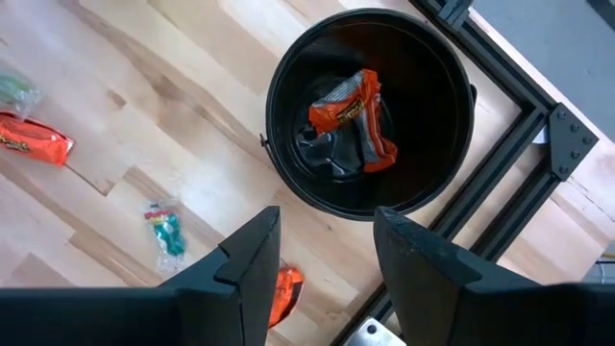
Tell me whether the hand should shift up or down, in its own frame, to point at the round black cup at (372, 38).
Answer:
up
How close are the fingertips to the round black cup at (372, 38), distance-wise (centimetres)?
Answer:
18.7 cm
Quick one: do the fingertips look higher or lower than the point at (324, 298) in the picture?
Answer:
higher
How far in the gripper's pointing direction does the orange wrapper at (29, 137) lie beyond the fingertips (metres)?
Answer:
0.182 m
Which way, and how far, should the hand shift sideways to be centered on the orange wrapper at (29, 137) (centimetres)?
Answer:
26.7 cm to the left
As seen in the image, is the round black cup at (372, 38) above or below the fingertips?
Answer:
above
